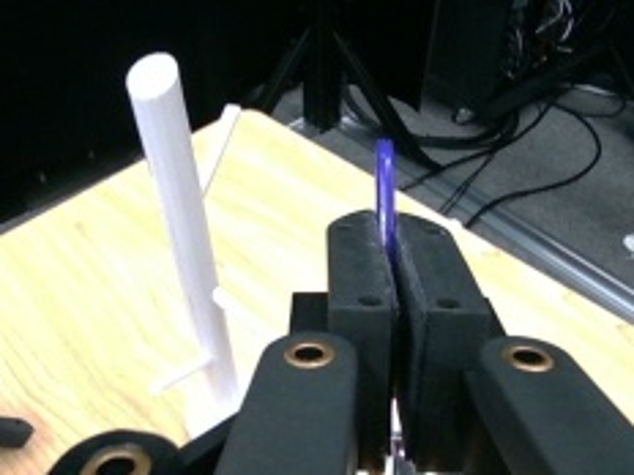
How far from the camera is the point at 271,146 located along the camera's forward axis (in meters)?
0.62

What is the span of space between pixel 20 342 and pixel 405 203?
1.114 feet

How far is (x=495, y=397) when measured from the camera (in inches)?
2.62

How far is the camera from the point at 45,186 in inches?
59.05

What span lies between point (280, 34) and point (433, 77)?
45.3 cm

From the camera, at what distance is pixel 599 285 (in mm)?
1286

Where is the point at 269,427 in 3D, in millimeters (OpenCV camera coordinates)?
(-5, 19, 59)

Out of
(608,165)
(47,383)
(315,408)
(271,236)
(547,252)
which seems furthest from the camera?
(608,165)

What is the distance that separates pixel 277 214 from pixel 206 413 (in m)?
0.21

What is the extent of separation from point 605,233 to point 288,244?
115.5 centimetres

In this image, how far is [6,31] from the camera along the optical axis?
1.24 meters

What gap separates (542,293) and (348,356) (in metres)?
0.44

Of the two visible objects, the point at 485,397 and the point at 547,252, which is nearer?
the point at 485,397

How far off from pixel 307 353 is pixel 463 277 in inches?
1.07

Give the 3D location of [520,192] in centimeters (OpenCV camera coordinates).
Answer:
(53.2, -11.7, 153.5)

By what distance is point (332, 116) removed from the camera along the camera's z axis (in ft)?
5.66

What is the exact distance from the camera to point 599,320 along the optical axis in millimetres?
449

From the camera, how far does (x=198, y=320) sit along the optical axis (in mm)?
315

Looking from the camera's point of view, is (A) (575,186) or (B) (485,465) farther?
(A) (575,186)

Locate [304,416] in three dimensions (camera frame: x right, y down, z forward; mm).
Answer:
(-1, 18, 61)

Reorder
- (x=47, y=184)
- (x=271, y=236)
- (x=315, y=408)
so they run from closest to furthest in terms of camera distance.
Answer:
(x=315, y=408) < (x=271, y=236) < (x=47, y=184)

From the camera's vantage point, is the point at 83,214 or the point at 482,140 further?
the point at 482,140

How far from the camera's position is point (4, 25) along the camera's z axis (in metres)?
1.23
